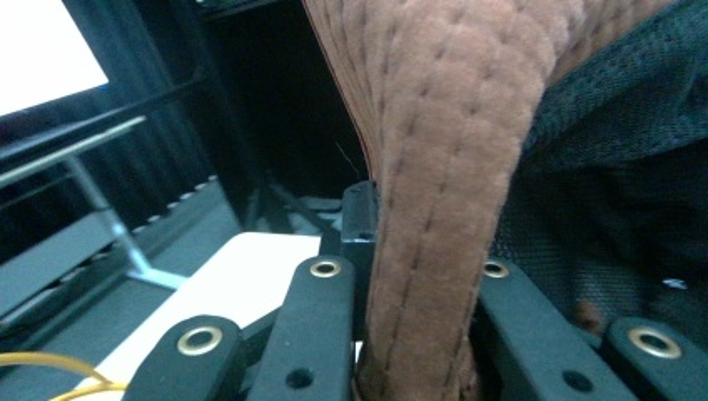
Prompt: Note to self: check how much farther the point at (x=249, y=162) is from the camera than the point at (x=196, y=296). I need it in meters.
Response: 0.96 m.

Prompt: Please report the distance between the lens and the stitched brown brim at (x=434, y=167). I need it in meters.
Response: 0.06 m.

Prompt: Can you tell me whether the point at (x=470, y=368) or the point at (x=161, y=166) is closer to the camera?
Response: The point at (x=470, y=368).

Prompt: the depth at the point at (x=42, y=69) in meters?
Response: 1.35 m.

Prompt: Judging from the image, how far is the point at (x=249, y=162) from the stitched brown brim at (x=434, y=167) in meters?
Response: 1.51 m.

